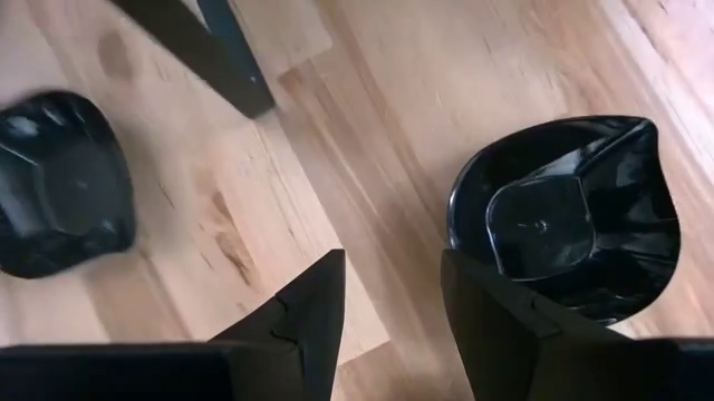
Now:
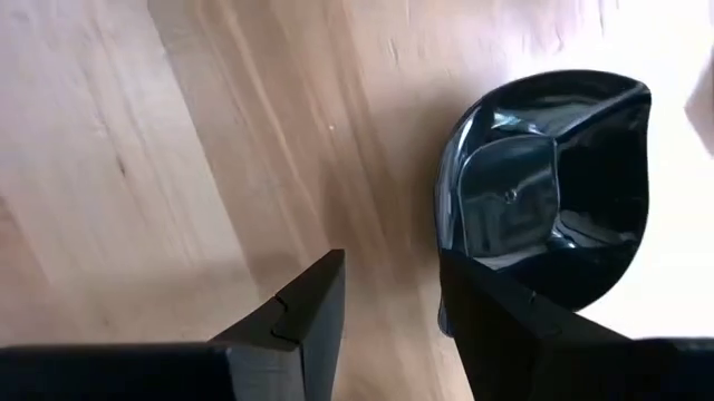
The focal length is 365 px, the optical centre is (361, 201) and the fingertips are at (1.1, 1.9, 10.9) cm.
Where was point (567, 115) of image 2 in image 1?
[581, 154]
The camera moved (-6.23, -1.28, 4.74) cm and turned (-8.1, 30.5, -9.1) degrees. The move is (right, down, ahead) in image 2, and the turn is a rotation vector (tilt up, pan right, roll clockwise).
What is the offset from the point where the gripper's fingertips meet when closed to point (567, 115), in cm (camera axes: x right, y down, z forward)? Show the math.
In image 1: (581, 154)
Lens distortion: small
Without the rotation = (581, 154) rotated by (8.1, -30.5, 9.1) degrees = (375, 127)
Disparity in x = 375 − 567 = -192 px
Pixels from centre = 375 − 361 = 14 px
Depth = (focal length × move right − pixels from centre × move ahead) / disparity = (365 × (-6.23) − 14 × 4.74) / (-192) = (-2273.95 − 66.36) / (-192) = -2340.31 / (-192) = 12.2 cm
Right of the camera = (x − centre x) × depth / focal length = (567 − 361) × 12.2 / 365 = 6.9 cm
Down from the camera = (y − centre y) × depth / focal length = (115 − 201) × 12.2 / 365 = -2.9 cm
Offset = (right, down, depth) − fingertips = (6.9, -2.9, 12.2) − (1.1, 1.9, 10.9) = (5.8, -4.8, 1.3) cm
If I closed now, would that point be between the fingertips? no
